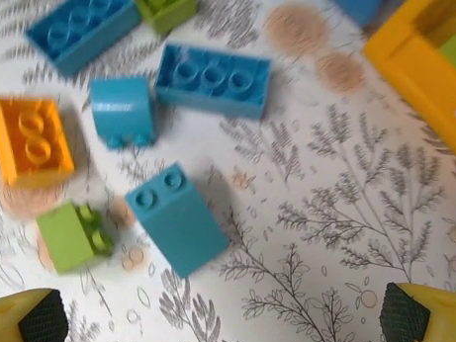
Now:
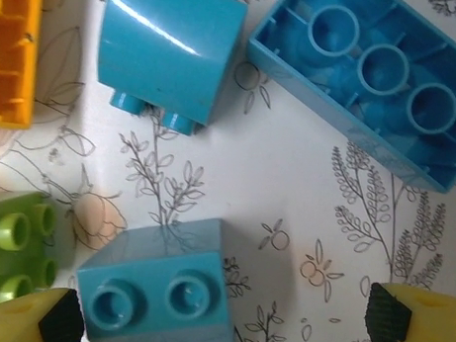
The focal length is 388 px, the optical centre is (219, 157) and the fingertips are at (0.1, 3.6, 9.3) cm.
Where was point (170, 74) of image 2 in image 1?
[127, 120]
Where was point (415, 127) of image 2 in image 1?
[239, 89]
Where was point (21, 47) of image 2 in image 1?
[58, 140]
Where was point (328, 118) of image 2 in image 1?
[207, 107]
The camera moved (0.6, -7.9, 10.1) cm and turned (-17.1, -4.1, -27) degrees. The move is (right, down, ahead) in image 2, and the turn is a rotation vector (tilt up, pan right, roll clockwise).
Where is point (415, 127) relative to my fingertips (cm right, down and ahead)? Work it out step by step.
Match in image 1: (239, 89)
Lens distortion: small
Corrected for the turn = (239, 89) rotated by (17.1, 4.1, 27) degrees = (330, -12)
Disparity in y = -12 - 127 = -139 px
Pixels from centre = -12 - 157 = -169 px
Depth = (focal length * move down - pixels from centre * move ahead) / disparity = (388 * (-7.9) - (-169) * 10.1) / (-139) = (-3065.2 - (-1706.9)) / (-139) = -1358.3 / (-139) = 9.8 cm
Right of the camera = (x - centre x) * depth / focal length = (415 - 219) * 9.8 / 388 = 5.0 cm
Down from the camera = (y - centre y) * depth / focal length = (127 - 157) * 9.8 / 388 = -0.8 cm
Offset = (right, down, depth) - fingertips = (5.0, -0.8, 9.8) - (0.1, 3.6, 9.3) = (4.9, -4.4, 0.5) cm
Would closing now pinch that exact spot? no
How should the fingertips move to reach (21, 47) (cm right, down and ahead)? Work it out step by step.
Match in image 1: (58, 140)
Lens distortion: small
Corrected for the turn = (58, 140) rotated by (17.1, 4.1, 27) degrees = (131, -47)
Disparity in x = 131 - 21 = 110 px
Pixels from centre = 131 - 219 = -88 px
Depth = (focal length * move right - pixels from centre * move ahead) / disparity = (388 * 0.6 - (-88) * 10.1) / 110 = (232.8 - (-888.8)) / 110 = 1121.6 / 110 = 10.2 cm
Right of the camera = (x - centre x) * depth / focal length = (21 - 219) * 10.2 / 388 = -5.2 cm
Down from the camera = (y - centre y) * depth / focal length = (47 - 157) * 10.2 / 388 = -2.9 cm
Offset = (right, down, depth) - fingertips = (-5.2, -2.9, 10.2) - (0.1, 3.6, 9.3) = (-5.3, -6.5, 0.9) cm
Would closing now pinch that exact spot? no
